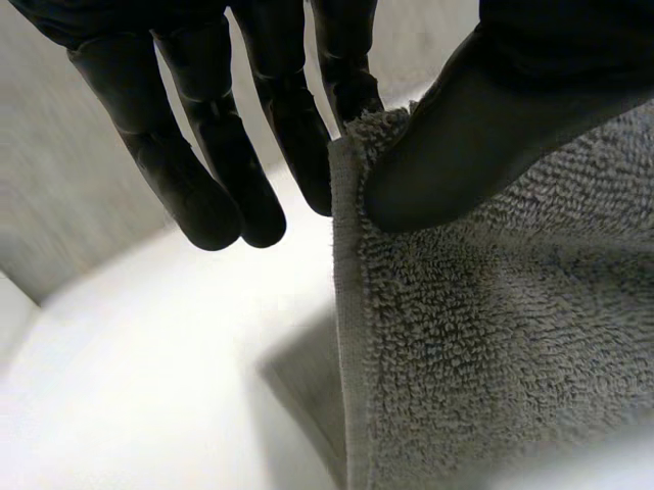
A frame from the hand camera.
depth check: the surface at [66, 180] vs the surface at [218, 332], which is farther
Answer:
the surface at [66, 180]
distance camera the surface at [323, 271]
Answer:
approximately 353 millimeters
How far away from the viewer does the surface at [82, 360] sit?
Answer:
approximately 410 millimeters
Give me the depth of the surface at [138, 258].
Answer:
approximately 622 millimeters
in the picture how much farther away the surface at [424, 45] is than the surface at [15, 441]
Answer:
approximately 360 millimeters
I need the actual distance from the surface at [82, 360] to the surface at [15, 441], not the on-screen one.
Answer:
approximately 85 millimeters
